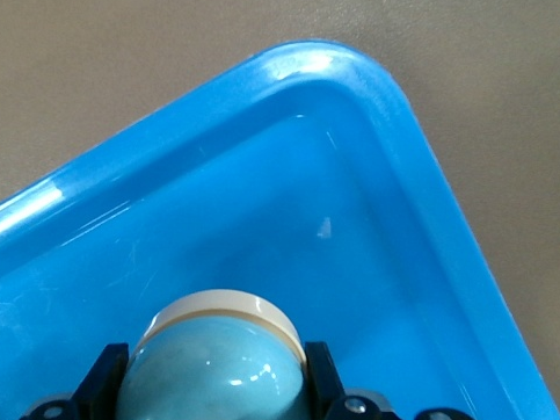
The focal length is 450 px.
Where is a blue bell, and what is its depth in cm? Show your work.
Location: (215, 383)
Opposite edges: (123, 381), (306, 381)
Span in the image = 306 - 123 = 183 px
Real span: about 5.4 cm
Depth = focal length * real span / span in the image = 450 * 5.4 / 183 = 13.3 cm
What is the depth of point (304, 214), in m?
0.18
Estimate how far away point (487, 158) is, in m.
0.18
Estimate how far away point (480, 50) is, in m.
0.18
